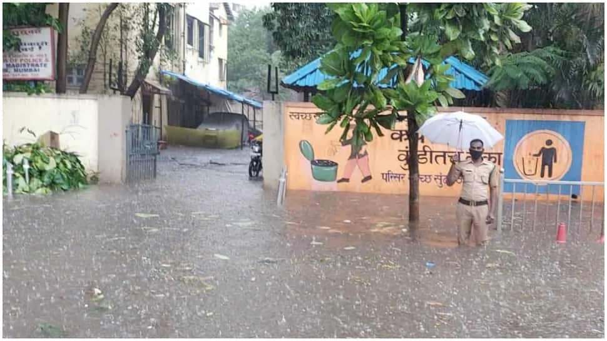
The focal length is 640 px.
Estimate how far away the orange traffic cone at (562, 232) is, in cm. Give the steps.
Opposite edges: (562, 222), (561, 243)
True size ~ 26.3 cm
Size in the image = sqrt((562 - 561)**2 + (243 - 222)**2) = 21 px
Depth = focal length * true size / size in the image = 640 * 26.3 / 21 = 801.5 cm
